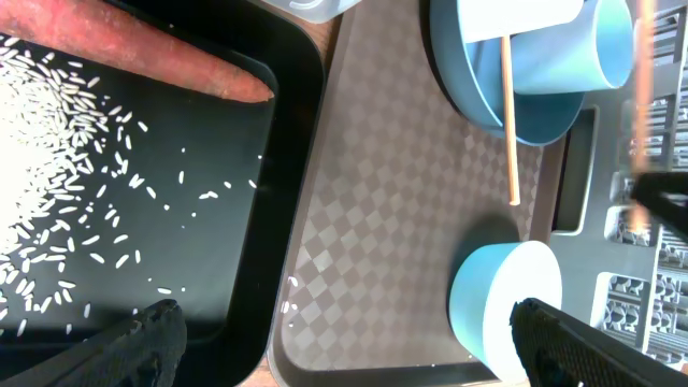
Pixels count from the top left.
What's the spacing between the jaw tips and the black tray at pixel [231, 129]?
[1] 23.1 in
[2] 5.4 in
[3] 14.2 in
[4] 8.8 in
2

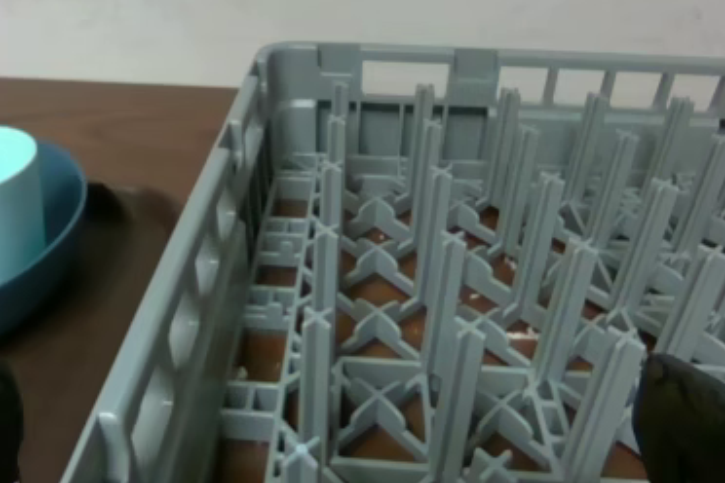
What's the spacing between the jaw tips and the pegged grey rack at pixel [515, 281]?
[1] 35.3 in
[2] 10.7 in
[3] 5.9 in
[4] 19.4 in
2

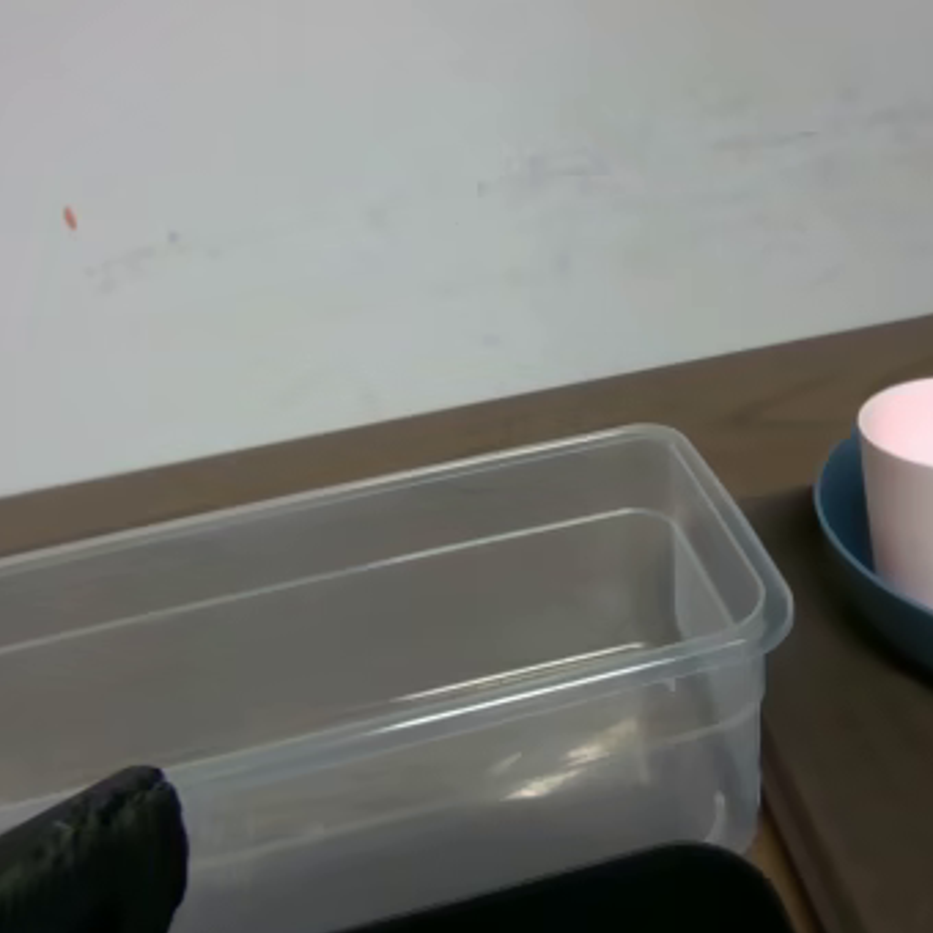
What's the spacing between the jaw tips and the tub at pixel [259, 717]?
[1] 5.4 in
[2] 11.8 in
2

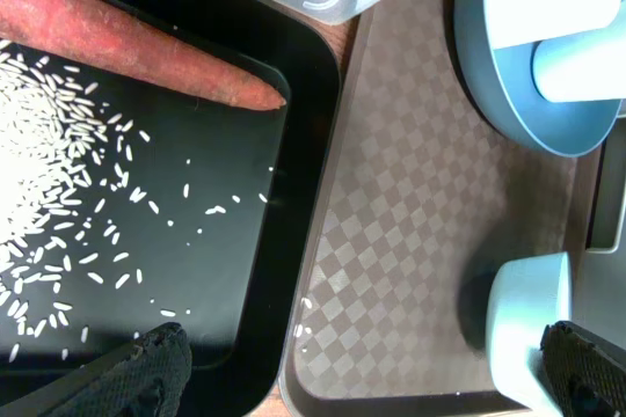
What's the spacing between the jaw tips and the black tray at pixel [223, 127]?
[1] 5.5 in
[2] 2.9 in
1

